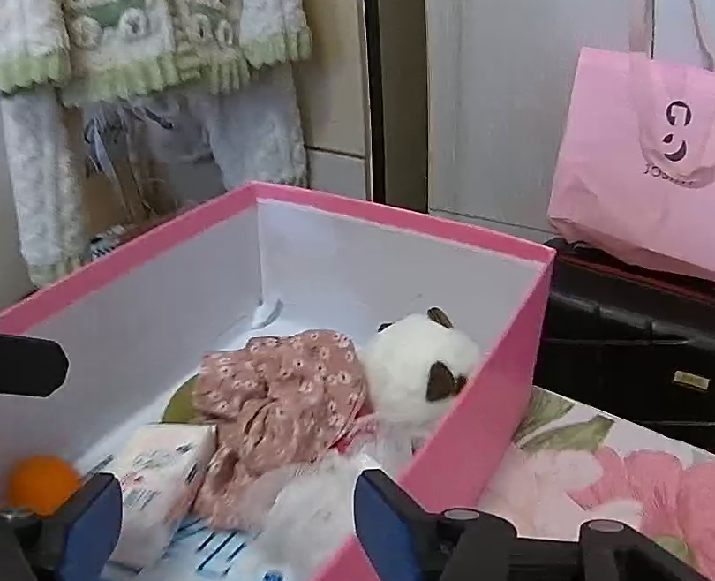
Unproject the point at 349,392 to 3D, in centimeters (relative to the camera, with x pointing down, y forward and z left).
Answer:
(4.9, 31.6, 0.4)

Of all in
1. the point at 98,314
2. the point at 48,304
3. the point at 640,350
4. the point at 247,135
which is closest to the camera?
the point at 48,304

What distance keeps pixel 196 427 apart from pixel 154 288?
9.3cm

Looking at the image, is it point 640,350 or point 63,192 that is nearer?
point 640,350

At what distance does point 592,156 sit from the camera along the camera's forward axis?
0.818m

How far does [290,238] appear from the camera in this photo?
43.2 cm

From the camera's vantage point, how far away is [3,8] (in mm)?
761

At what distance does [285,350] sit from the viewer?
1.065ft

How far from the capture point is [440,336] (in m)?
0.337

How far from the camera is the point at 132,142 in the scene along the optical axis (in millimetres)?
1512

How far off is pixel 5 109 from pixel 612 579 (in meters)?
1.024

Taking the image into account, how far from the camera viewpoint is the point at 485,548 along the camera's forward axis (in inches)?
3.53

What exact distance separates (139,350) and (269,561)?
0.527 ft

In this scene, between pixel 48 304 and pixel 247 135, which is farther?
pixel 247 135

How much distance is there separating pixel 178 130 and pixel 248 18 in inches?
16.39

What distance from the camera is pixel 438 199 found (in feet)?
3.574

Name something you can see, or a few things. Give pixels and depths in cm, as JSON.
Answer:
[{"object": "tissue pack", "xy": [160, 464], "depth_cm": 29.8}, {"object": "pink storage box", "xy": [517, 330], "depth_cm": 29.8}, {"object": "pink paper bag", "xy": [676, 171], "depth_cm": 76.5}, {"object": "pink floral cloth", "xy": [279, 403], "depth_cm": 29.9}, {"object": "black suitcase", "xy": [650, 339], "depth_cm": 76.4}, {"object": "orange ball", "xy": [42, 482], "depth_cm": 28.6}]

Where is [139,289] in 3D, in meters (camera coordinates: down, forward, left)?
(-0.001, 0.358, 0.122)
